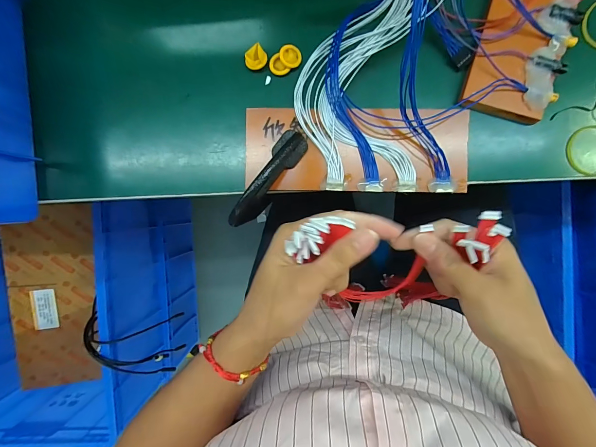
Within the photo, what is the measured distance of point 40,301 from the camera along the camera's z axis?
735mm

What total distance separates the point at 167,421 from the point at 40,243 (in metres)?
0.663

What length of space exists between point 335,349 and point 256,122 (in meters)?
0.265

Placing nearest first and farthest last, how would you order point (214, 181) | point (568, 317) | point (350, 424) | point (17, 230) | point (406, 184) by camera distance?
point (350, 424)
point (406, 184)
point (214, 181)
point (568, 317)
point (17, 230)

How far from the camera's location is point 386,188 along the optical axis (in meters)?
0.267

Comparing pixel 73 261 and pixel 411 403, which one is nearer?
pixel 411 403

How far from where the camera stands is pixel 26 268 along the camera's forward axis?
73.1 centimetres

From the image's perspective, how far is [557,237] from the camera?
551mm

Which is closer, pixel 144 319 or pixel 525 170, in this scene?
pixel 525 170

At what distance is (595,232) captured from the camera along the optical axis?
0.569 meters

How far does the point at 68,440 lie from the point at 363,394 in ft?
2.270

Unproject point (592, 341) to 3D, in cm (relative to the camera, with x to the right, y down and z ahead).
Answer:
(58.6, 23.4, 59.3)

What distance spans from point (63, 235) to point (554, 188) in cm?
105.2

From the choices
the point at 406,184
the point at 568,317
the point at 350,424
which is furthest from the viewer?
the point at 568,317

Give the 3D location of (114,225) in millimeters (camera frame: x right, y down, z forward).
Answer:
(-388, 3, 649)

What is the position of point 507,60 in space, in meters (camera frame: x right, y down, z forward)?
(0.184, -0.143, 0.258)

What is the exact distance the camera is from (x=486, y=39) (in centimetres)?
25.8

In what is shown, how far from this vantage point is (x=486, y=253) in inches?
8.92

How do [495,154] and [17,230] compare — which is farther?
[17,230]

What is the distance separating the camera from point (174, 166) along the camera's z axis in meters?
0.291

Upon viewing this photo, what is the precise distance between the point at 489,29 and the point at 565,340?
0.583 meters

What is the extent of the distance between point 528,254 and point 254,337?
0.617 metres

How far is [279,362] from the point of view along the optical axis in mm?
365
